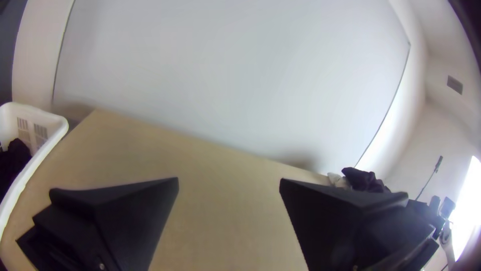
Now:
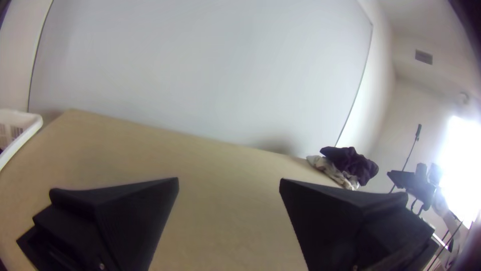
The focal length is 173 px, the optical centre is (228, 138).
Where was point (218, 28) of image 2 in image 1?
[255, 38]
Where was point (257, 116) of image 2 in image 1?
[284, 131]
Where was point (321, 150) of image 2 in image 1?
[343, 170]
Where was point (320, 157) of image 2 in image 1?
[340, 177]
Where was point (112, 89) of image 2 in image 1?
[141, 90]
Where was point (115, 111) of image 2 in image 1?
[143, 112]
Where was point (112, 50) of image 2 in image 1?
[142, 51]
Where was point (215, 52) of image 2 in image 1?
[250, 63]
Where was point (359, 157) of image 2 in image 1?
[377, 185]
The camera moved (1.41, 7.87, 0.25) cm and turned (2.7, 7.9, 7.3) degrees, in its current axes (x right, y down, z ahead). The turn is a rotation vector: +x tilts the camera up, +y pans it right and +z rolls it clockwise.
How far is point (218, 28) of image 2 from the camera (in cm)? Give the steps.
Match in image 1: (255, 38)
Lens distortion: too large to triangulate
Estimated depth ≈ 56.3 cm
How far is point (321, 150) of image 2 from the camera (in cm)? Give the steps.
Match in image 1: (343, 170)
Lens distortion: too large to triangulate
Estimated depth ≈ 82.2 cm
